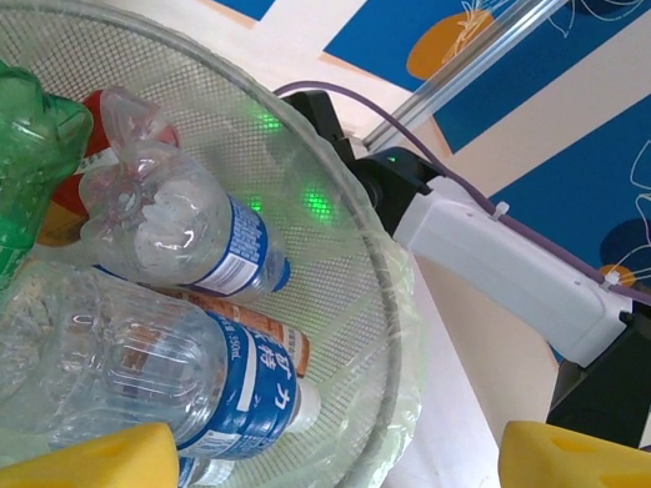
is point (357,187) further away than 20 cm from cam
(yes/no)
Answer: yes
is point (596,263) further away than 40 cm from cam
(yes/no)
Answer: yes
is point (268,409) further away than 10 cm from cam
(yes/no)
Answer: yes
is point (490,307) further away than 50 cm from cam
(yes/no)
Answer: yes
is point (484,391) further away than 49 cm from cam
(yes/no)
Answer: yes
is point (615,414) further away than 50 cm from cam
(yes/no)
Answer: no
